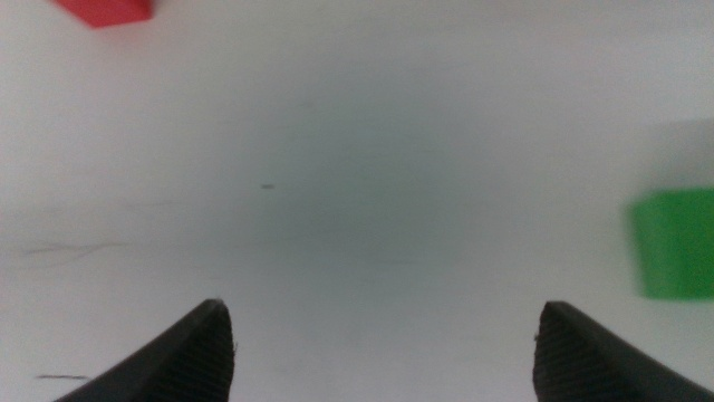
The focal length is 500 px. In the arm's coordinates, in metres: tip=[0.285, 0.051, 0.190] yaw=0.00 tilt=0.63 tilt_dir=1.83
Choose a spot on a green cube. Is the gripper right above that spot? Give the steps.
Green cube: pixel (675, 242)
Going straight down, the gripper lands at: (425, 338)
Error right in the image ~ 0.113 m
Error up in the image ~ 0.042 m
Image right, in the arm's axes = (cos(yaw), sin(yaw)) = (cos(0.00), sin(0.00)) = (1.000, 0.000)
Image up, in the arm's axes = (-sin(yaw), cos(yaw)) = (0.000, 1.000)
Move = error right * image right + error up * image up = 0.113 * (1.000, 0.000) + 0.042 * (0.000, 1.000) = (0.113, 0.042) m
Target = tip + move = (0.285, 0.051) + (0.113, 0.042) = (0.398, 0.093) m
Distance to move = sqrt(0.113**2 + 0.042**2) = 0.121 m
Lined up (within 0.02 m)? 0.121 >= 0.02, so no
